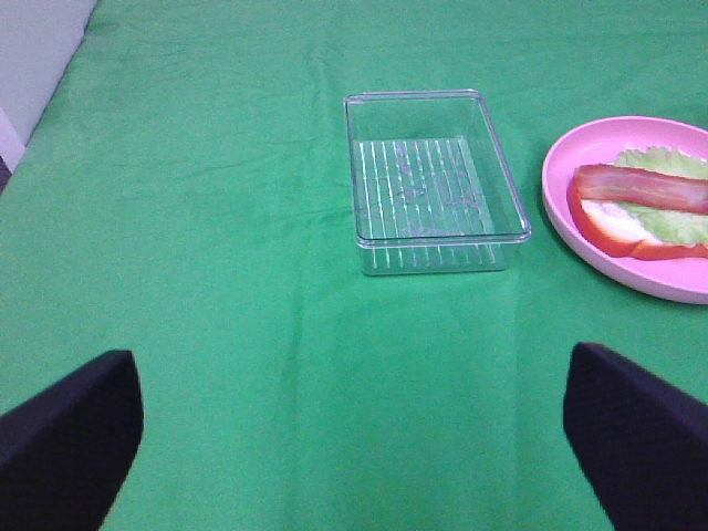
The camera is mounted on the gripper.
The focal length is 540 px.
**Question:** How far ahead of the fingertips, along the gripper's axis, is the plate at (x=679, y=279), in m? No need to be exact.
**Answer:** About 0.29 m.

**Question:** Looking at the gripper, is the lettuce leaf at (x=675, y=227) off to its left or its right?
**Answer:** Right!

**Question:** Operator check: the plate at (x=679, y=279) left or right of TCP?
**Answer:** It's right for the plate at (x=679, y=279).

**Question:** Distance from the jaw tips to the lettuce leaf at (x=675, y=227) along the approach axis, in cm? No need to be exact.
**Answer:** Something like 32 cm.

